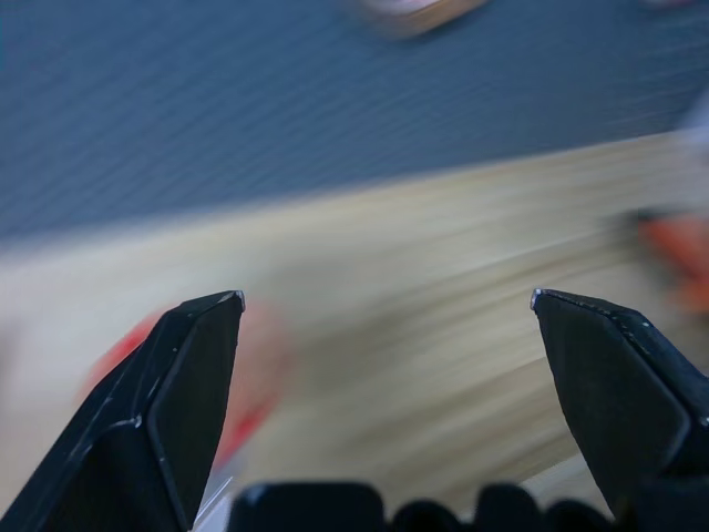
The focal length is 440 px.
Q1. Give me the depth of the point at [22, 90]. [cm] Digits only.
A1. 22.0

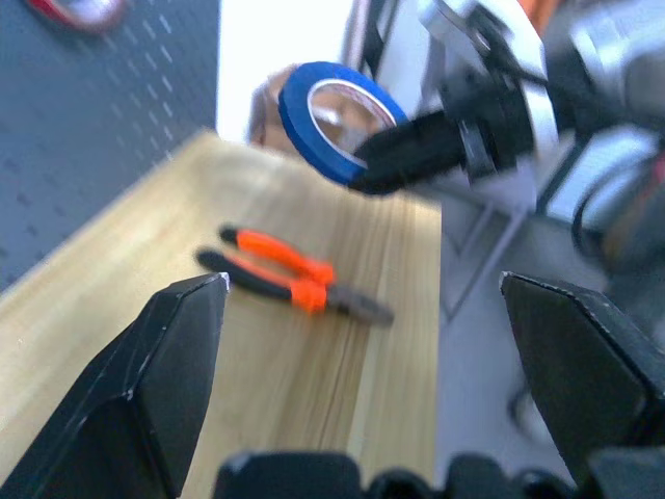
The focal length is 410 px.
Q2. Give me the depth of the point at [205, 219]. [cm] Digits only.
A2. 35.9

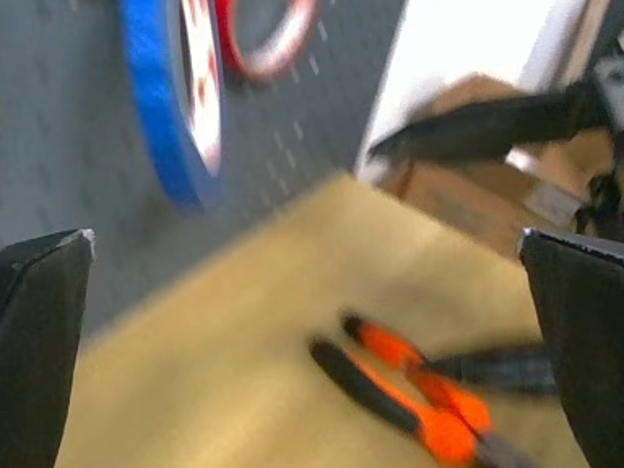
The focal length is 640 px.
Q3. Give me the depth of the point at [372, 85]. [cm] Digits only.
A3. 52.5

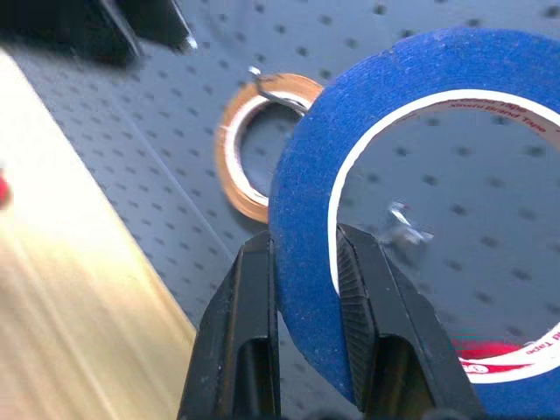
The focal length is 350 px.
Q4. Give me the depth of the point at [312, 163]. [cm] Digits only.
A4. 9.3

